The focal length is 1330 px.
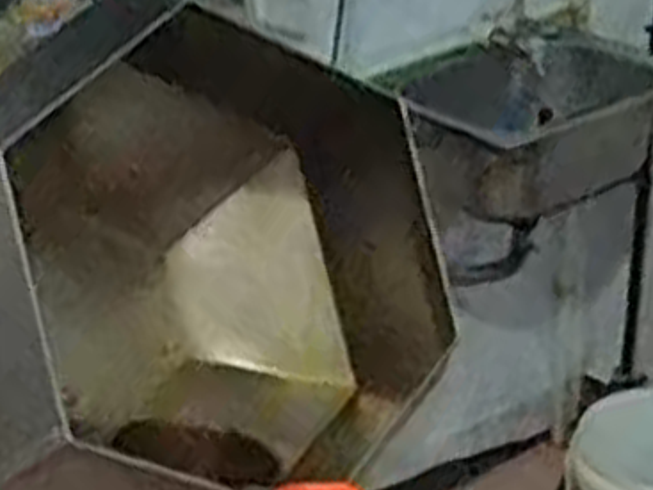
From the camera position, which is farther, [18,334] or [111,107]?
[111,107]

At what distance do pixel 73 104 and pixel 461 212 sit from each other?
92.4 cm

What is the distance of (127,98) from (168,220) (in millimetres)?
146

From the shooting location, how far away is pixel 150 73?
1.388 metres

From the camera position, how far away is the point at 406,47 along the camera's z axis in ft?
6.830

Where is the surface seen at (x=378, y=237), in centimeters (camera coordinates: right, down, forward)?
(5.5, -0.8, 141.9)

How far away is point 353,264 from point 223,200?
15.7 cm

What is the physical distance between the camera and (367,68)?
2.056m

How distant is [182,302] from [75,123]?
0.783 feet

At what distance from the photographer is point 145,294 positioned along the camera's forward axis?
1.517 metres

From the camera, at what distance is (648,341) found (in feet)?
8.249

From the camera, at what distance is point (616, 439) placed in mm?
2278

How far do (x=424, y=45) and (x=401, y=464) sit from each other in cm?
87.4

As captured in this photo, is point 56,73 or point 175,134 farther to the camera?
point 56,73

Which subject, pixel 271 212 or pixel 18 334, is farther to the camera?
pixel 271 212

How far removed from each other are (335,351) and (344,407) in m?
0.067

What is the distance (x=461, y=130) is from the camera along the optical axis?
6.984 feet

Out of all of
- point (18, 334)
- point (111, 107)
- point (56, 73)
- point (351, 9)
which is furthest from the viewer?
point (351, 9)

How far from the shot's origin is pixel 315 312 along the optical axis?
58.95 inches

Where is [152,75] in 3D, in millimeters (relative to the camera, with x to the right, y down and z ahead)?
(-181, -175, 1389)

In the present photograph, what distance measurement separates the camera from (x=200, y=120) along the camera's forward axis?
140.0 centimetres

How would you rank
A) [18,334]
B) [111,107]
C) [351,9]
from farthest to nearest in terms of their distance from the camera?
[351,9]
[111,107]
[18,334]

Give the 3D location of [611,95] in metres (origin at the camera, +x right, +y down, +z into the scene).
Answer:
(0.458, -0.240, 2.144)
